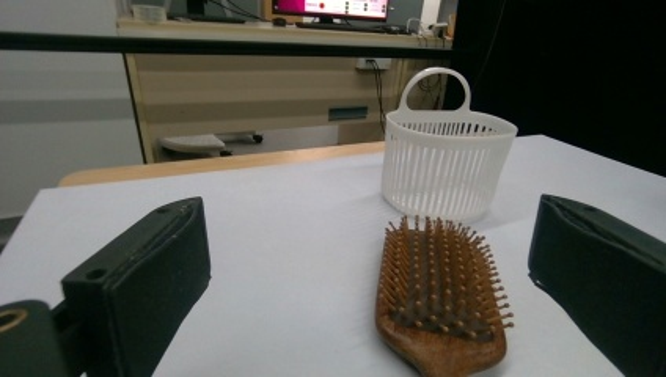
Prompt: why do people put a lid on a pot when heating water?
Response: The lid traps heat and steam, so the water boils sooner.

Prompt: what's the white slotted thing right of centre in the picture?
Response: It's a white plastic basket with a loop handle.

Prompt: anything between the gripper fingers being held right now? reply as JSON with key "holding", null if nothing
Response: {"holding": null}

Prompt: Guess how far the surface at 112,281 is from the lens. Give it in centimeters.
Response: 5.6 cm.

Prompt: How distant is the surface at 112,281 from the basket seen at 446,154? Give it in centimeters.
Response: 29.6 cm.

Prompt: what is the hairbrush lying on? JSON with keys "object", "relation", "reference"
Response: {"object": "hairbrush", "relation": "on", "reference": "white tabletop"}

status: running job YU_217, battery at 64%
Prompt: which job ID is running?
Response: Job YU_217

